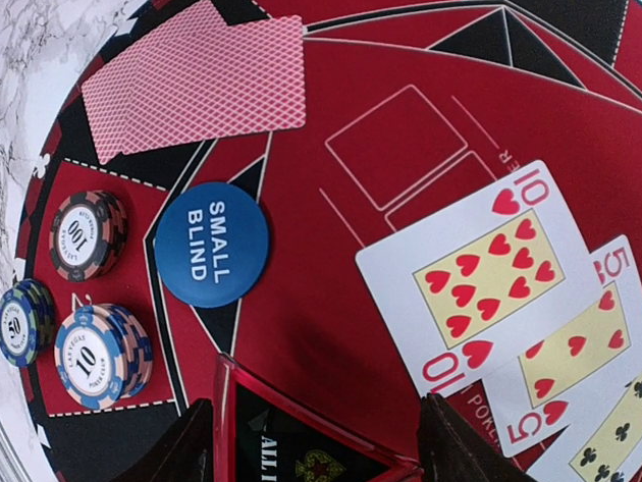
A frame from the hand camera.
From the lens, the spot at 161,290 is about 13.3 cm away.
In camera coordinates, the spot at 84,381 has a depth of 11.0 cm.
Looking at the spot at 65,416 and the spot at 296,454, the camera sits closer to the spot at 296,454.
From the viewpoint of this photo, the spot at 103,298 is 13.6 cm away.
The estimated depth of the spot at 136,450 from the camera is 12.4 cm.
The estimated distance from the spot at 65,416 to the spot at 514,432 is 20.6 cm.
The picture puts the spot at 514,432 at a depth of 11.0 cm.
